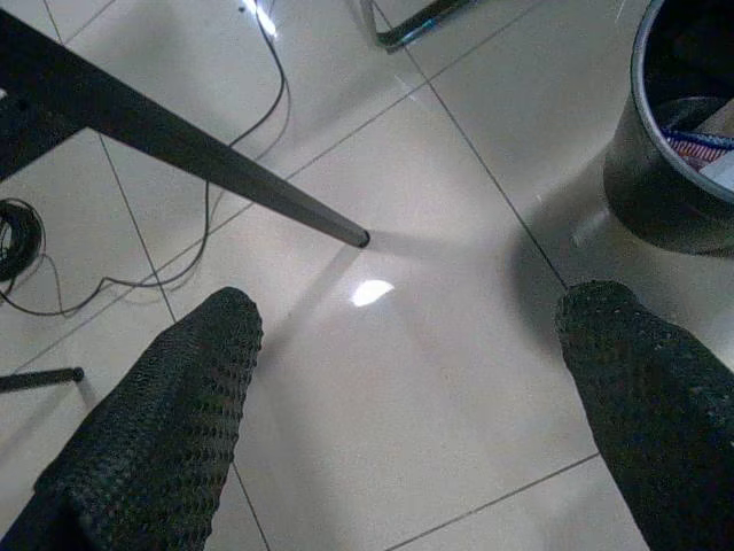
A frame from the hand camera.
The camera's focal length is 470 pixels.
Comparing the spot at pixel 70,396 with the spot at pixel 539,348, the nearer to the camera is the spot at pixel 539,348.
The spot at pixel 477,98 lies at roughly 28 inches from the camera.
Checking the spot at pixel 434,176 against the spot at pixel 96,289, the one with less depth is the spot at pixel 434,176.
